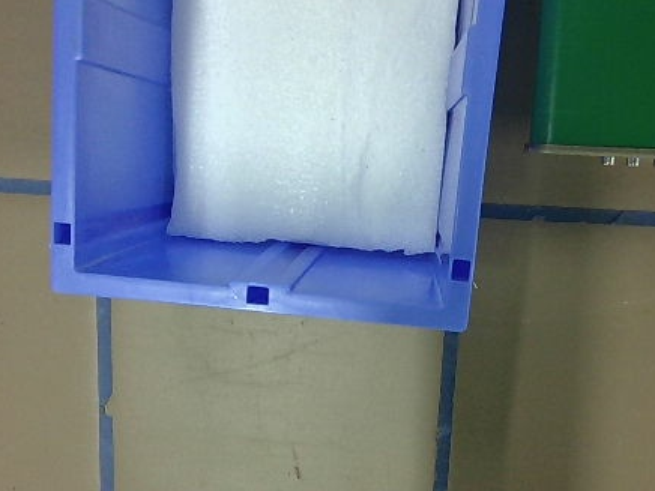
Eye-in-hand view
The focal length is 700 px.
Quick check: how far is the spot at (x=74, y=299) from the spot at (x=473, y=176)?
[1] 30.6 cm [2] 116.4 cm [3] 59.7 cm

1

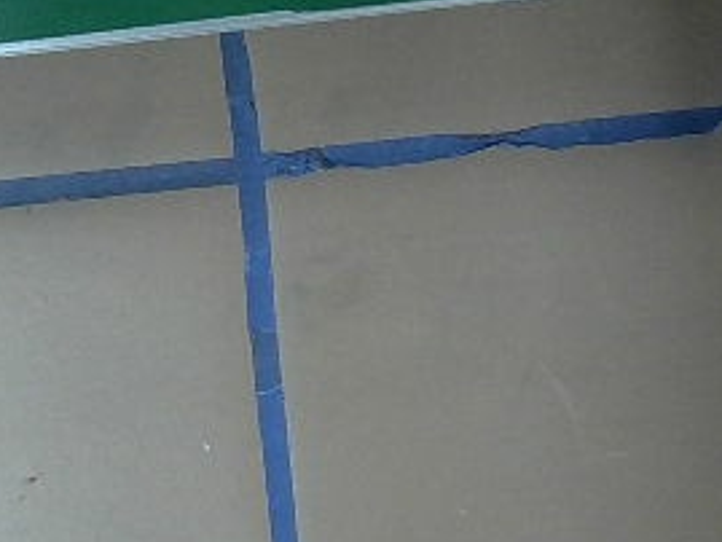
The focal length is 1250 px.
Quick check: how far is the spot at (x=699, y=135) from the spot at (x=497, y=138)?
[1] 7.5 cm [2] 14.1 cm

1

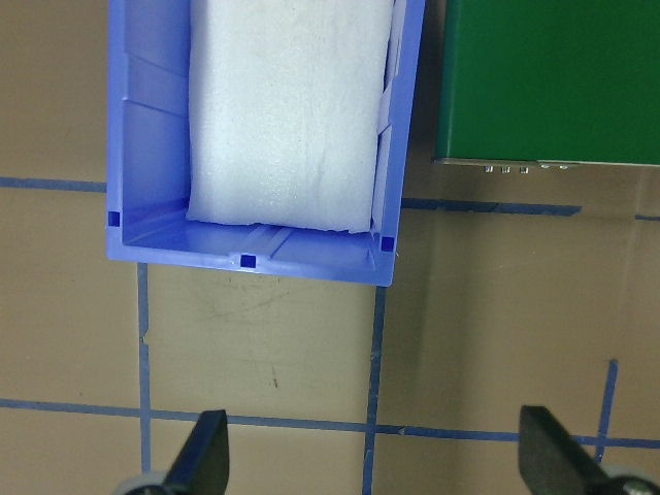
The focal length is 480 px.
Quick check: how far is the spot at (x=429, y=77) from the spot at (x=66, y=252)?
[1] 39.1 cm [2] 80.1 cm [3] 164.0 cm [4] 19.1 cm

1

